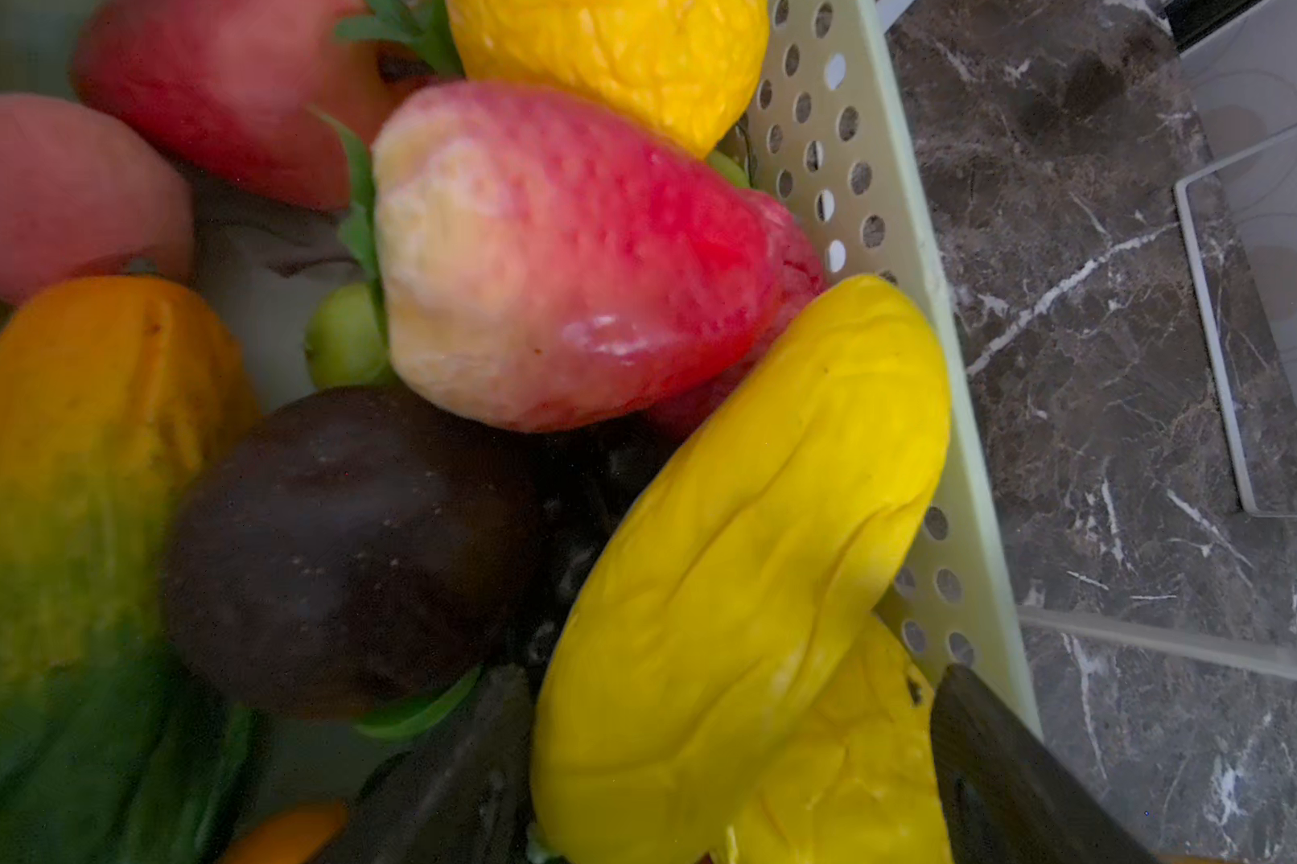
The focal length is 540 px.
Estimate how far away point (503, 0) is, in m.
0.103
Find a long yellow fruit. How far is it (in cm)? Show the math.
Pixel: (753, 557)
Endpoints: (633, 507), (845, 653)
Size in pixels = √((845 − 633)² + (653 − 507)²) = 257 px
True size ≈ 4.6 cm
Distance = focal length × true size ÷ size in pixels = 540 × 4.6 ÷ 257 = 9.7 cm
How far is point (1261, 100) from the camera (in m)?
0.417
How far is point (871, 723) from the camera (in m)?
0.114
